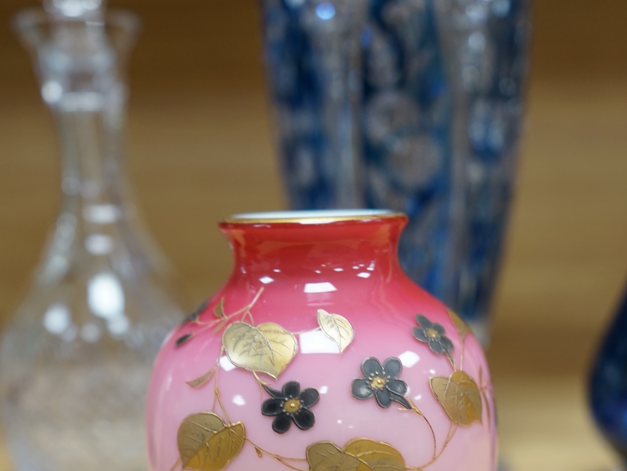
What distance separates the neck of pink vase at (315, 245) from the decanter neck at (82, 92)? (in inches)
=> 10.7
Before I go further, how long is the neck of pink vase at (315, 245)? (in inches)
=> 2.0
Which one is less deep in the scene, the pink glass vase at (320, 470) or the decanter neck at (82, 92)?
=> pink glass vase
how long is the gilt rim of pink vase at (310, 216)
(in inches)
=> 2.3
